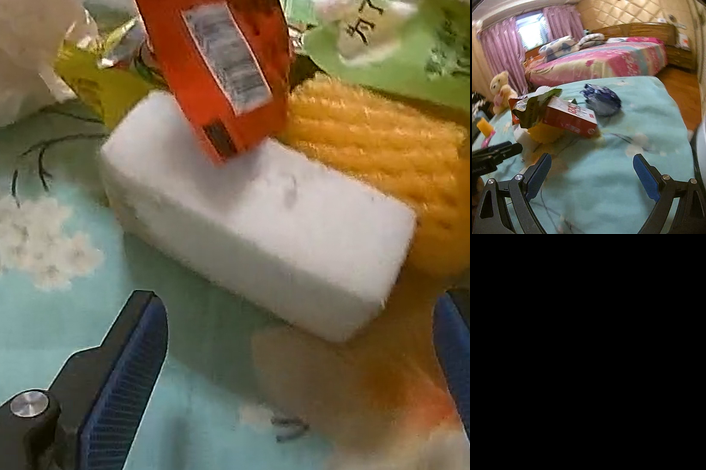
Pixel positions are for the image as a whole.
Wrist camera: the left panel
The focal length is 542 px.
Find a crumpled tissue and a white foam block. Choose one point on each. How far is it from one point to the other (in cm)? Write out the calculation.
Crumpled tissue: pixel (10, 40), depth ≈ 15.7 cm
White foam block: pixel (263, 216), depth ≈ 12.8 cm
Offset in the image plane ≈ 10.2 cm
Depth offset = 15.7 − 12.8 = 2.9 cm
Straight-line distance = √(offset in the image plane² + depth offset²) = √(10.2² + 2.9²) = 10.6 cm
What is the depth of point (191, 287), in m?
0.16
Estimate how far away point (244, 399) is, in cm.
13.6
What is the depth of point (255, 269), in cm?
13.3
